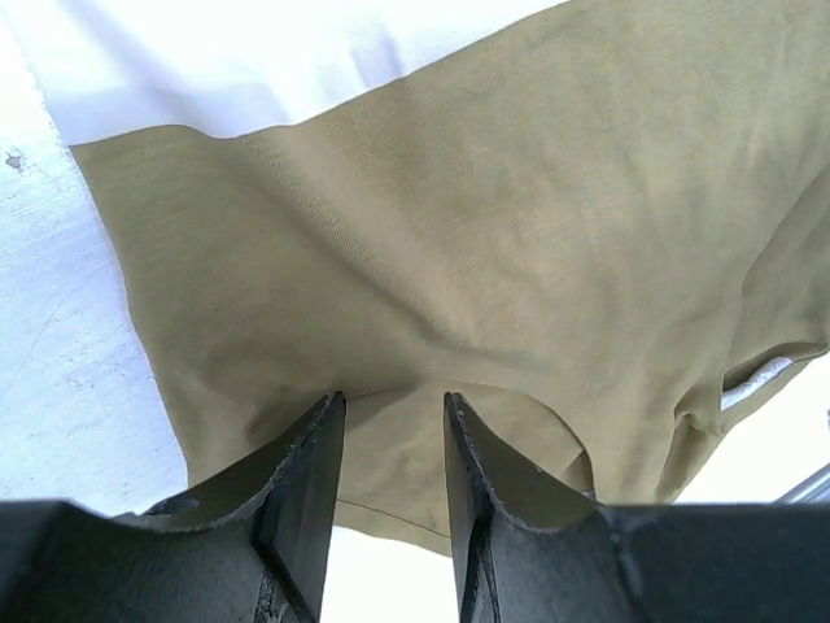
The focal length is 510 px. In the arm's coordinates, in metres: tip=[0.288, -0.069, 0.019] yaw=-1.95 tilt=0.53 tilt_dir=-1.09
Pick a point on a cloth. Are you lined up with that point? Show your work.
Cloth: pixel (563, 223)
Spot straight below the gripper: (385, 381)
Error right in the image: about 0.060 m
Error up in the image: about 0.044 m
Image right, in the arm's axes = (cos(yaw), sin(yaw)) = (cos(-1.95), sin(-1.95)) = (-0.370, -0.929)
Image up, in the arm's axes = (-sin(yaw), cos(yaw)) = (0.929, -0.370)
Move = error right * image right + error up * image up = 0.060 * (-0.370, -0.929) + 0.044 * (0.929, -0.370) = (0.019, -0.072) m
Target = tip + move = (0.288, -0.069) + (0.019, -0.072) = (0.307, -0.141) m
Distance to move = sqrt(0.019^2 + (-0.072)^2) = 0.074 m
Lined up (within 0.02 m)? 0.074 >= 0.02, so no
